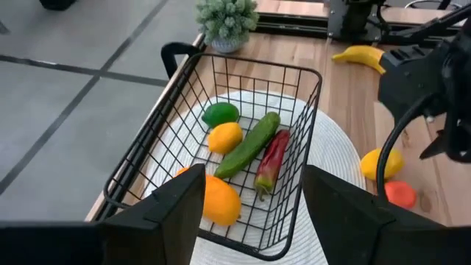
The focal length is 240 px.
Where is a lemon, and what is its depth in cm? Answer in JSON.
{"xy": [224, 138], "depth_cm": 40.7}
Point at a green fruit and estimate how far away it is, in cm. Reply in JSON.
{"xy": [220, 114], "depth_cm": 44.0}
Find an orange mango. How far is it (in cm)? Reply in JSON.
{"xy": [219, 200], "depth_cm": 33.5}
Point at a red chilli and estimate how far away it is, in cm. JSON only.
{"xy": [271, 159], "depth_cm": 38.4}
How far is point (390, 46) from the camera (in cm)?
58.1
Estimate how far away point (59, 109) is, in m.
1.820
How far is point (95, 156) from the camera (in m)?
1.539
